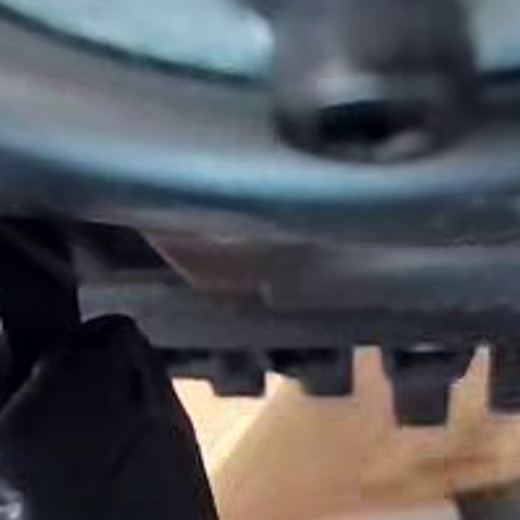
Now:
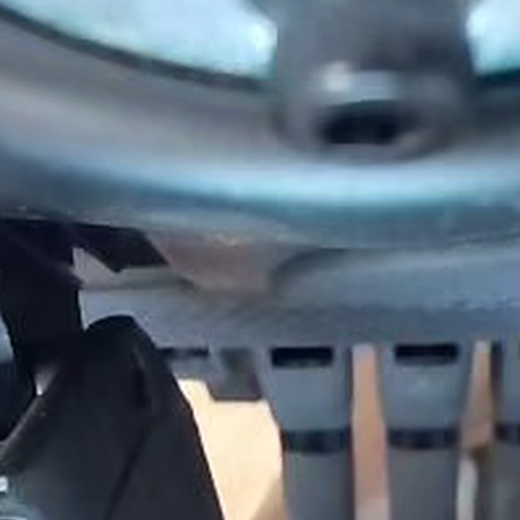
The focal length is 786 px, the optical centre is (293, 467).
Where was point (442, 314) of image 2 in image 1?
on the gripper
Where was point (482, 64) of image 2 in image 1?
moved
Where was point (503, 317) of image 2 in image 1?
on the gripper
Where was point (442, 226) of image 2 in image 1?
on the gripper
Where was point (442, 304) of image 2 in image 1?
on the gripper
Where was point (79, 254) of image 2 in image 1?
on the gripper
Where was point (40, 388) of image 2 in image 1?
on the gripper
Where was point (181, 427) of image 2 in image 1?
on the gripper
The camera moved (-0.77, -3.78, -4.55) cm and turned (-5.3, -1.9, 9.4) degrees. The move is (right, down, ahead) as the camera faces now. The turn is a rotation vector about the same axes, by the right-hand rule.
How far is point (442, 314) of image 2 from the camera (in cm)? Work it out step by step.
Same point in image 1: it moves with the camera, so can't triangulate
Depth ≈ 8.2 cm
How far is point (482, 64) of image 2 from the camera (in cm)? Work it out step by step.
Same point in image 1: it moved, so can't triangulate
Depth ≈ 4.8 cm
